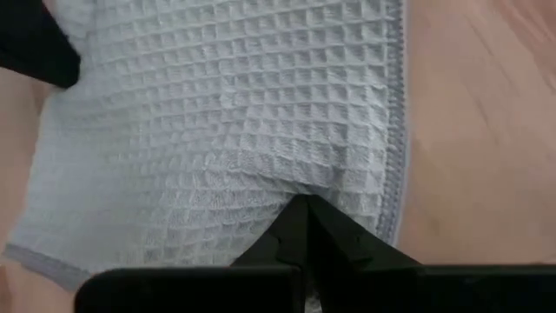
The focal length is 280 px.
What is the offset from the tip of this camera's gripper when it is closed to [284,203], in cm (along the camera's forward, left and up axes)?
(-0.1, 0.9, 0.2)

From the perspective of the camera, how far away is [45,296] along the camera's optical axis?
14.2 centimetres

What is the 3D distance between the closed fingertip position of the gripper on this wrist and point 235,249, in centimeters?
3.3

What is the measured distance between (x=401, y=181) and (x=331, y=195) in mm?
24

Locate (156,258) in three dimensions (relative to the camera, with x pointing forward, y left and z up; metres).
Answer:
(0.118, 0.052, -0.042)

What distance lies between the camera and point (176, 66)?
0.12 meters

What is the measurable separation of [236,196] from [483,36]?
9.8 centimetres

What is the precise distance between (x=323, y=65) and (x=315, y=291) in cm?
7.9

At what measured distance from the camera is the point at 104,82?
0.444 ft

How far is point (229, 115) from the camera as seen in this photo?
118 mm

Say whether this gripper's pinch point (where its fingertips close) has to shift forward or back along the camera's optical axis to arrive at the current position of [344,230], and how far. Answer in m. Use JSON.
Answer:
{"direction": "back", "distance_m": 0.035}

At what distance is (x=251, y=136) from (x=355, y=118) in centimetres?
4.1

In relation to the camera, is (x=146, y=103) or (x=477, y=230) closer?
(x=477, y=230)

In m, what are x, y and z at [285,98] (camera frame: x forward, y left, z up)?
(0.111, -0.002, 0.023)

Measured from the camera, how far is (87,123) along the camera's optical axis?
0.470ft

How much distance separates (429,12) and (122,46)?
12.8 cm

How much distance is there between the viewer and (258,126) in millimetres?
113

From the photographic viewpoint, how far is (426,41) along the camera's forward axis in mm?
91

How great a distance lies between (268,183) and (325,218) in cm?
3.3

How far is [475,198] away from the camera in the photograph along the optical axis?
0.08m

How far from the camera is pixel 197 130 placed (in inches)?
4.81

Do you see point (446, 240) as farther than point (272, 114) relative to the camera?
No

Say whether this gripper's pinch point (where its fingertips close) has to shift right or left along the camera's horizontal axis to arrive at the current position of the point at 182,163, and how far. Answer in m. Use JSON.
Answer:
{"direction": "left", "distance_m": 0.053}

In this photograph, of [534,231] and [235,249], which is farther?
[235,249]

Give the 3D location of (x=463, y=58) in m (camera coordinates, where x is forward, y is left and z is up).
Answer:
(0.086, -0.056, 0.031)
